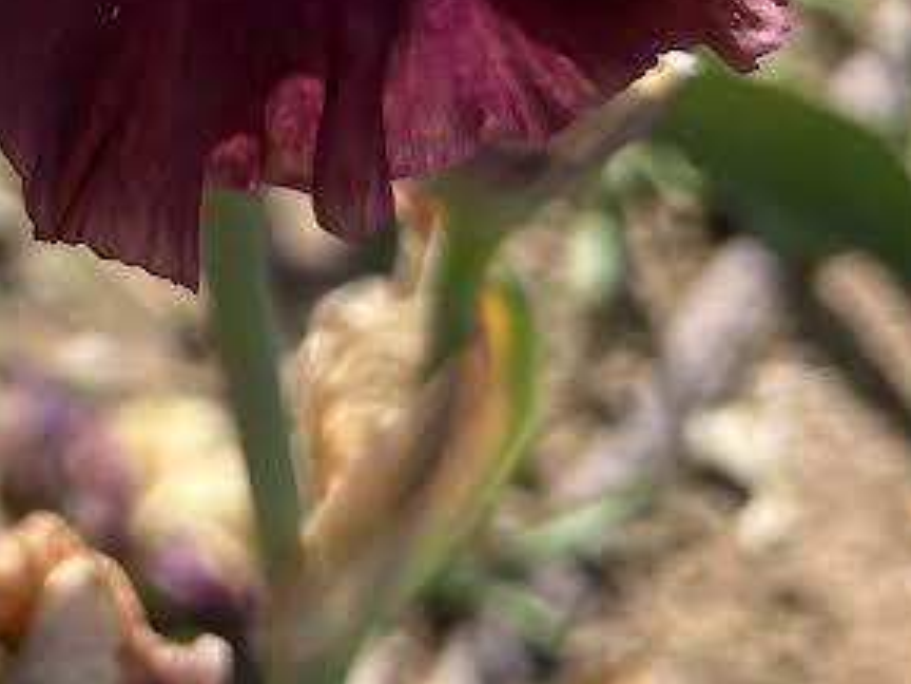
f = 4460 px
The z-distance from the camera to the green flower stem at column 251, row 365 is 330 millimeters.
